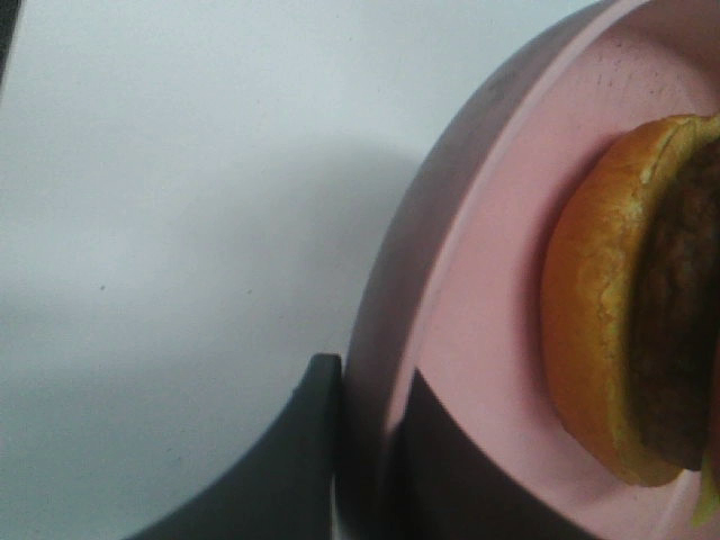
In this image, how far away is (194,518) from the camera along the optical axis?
0.201ft

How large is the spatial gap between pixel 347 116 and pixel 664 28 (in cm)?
14.5

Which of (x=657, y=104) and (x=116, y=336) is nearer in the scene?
(x=657, y=104)

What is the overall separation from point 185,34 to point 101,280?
9.6 cm

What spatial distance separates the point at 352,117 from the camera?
0.261 meters

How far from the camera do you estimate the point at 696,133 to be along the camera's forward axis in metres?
0.142

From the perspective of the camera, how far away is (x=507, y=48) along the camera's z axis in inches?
12.53

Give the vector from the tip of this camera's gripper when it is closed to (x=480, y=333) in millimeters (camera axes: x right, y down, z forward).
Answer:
(30, -10, 18)

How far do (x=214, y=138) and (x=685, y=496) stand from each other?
8.15 inches

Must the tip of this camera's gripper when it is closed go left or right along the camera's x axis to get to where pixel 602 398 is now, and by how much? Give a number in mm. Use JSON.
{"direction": "right", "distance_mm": 57}

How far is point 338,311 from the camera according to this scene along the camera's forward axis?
273 millimetres

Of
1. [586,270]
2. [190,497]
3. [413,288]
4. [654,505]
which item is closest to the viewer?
[413,288]

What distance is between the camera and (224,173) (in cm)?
22.8

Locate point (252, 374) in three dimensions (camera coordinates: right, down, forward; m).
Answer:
(-0.048, 0.056, 0.250)

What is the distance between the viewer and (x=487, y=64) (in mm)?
310

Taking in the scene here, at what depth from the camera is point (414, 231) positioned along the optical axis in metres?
0.097

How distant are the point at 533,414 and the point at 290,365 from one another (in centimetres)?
13.5

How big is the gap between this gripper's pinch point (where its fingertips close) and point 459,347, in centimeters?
2.8

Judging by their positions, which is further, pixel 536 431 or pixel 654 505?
pixel 654 505

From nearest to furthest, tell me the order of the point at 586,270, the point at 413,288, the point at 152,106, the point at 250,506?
the point at 250,506 → the point at 413,288 → the point at 586,270 → the point at 152,106

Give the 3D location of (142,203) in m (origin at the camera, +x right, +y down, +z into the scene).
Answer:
(-0.081, -0.017, 0.211)

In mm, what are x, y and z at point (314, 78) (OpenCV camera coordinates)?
(-20, -74, 246)

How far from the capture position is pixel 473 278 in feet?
0.440

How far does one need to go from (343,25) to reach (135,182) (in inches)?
4.52

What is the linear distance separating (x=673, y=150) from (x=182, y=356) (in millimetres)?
186

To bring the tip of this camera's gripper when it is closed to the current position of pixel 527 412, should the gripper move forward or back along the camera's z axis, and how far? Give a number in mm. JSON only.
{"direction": "forward", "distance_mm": 30}

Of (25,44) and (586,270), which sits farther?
(25,44)
